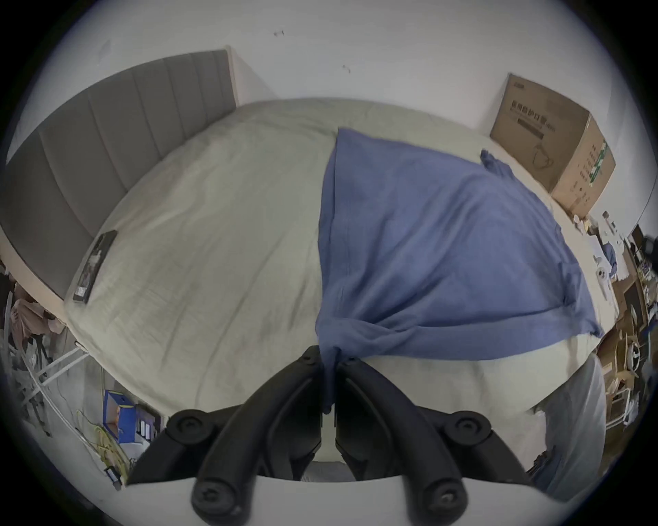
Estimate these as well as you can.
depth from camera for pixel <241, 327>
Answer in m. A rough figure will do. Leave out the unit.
0.15
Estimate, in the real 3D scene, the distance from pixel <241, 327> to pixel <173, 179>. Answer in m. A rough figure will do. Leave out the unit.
0.37
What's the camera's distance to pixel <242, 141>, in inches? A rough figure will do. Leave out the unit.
15
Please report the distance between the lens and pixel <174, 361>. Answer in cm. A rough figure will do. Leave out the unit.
12
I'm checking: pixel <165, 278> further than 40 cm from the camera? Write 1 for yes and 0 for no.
0
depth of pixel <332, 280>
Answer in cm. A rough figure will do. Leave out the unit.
17
